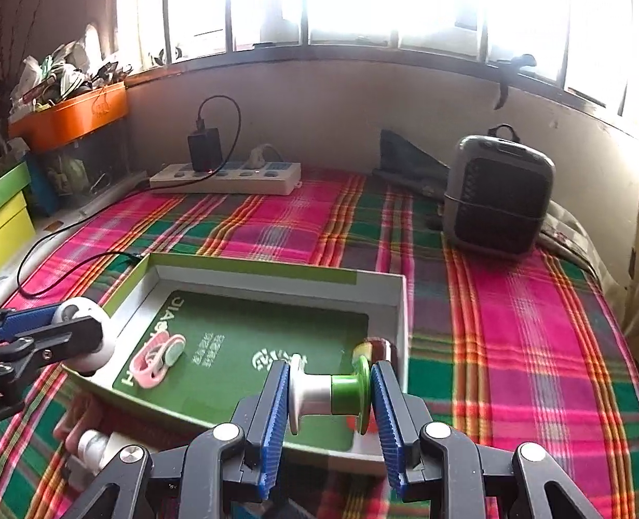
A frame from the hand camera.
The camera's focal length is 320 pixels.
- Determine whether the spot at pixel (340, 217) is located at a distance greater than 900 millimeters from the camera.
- No.
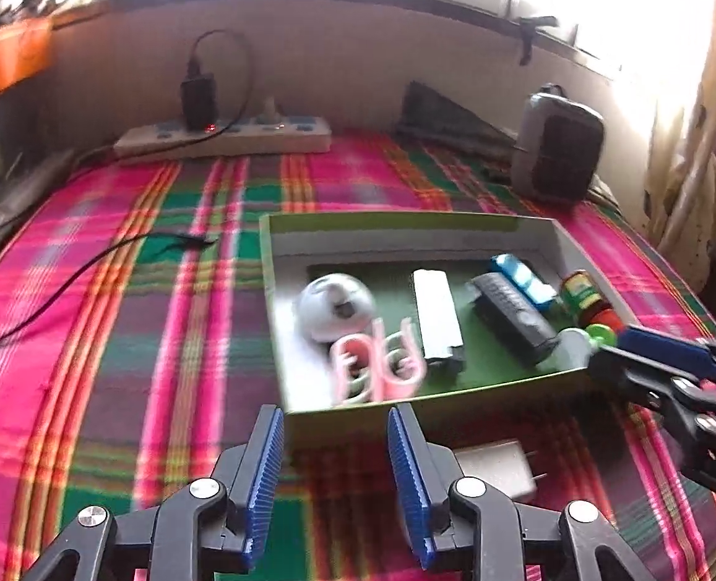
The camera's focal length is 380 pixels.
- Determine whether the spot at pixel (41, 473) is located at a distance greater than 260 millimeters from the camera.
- No.
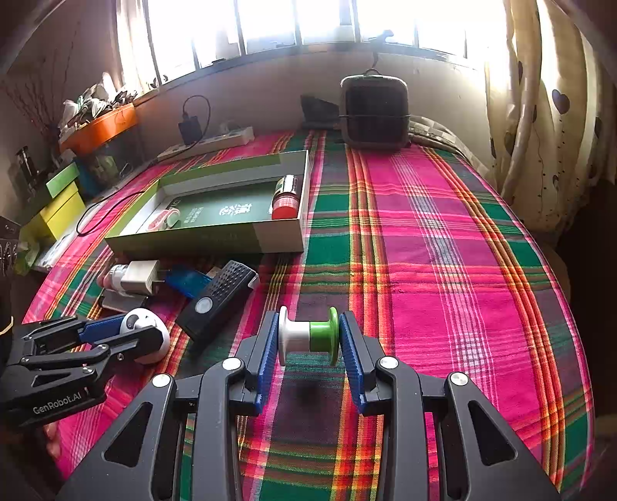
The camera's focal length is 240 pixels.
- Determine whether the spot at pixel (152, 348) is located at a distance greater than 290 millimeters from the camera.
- No.
